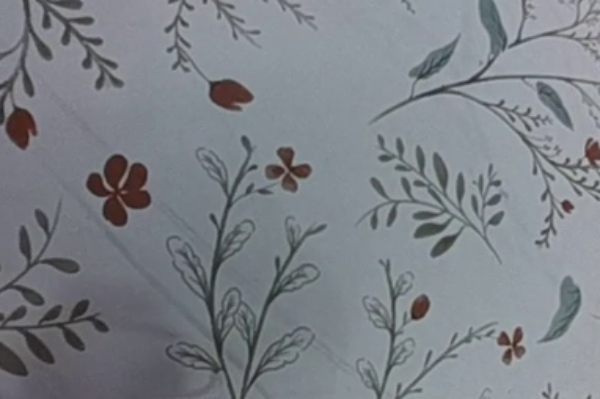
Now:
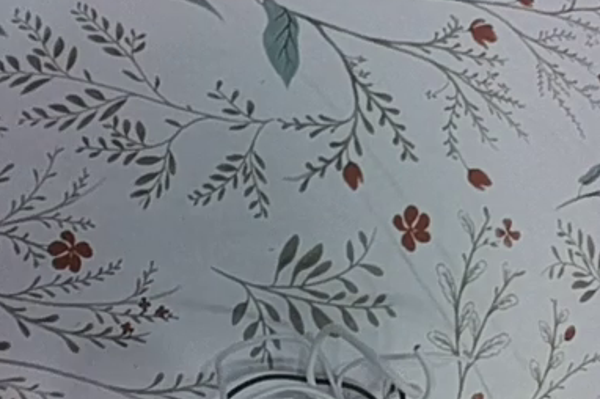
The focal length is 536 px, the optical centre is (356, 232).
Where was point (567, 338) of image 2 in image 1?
[417, 315]
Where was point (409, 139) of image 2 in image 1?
[108, 55]
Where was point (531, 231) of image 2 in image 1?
[331, 161]
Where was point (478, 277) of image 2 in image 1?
[242, 247]
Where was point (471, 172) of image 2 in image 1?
[216, 85]
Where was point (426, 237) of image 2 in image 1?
[144, 200]
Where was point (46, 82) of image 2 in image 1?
out of view
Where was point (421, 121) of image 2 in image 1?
[130, 26]
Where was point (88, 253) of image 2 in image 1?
out of view
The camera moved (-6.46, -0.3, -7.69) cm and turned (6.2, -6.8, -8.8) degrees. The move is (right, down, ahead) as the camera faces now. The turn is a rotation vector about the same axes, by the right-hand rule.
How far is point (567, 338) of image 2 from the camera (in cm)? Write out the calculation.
Same point in image 1: (417, 315)
Lens distortion: too large to triangulate
Depth by eye ~ 22.7 cm
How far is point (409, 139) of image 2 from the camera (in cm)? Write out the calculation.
Same point in image 1: (108, 55)
Lens distortion: too large to triangulate
Depth by eye ~ 21.5 cm
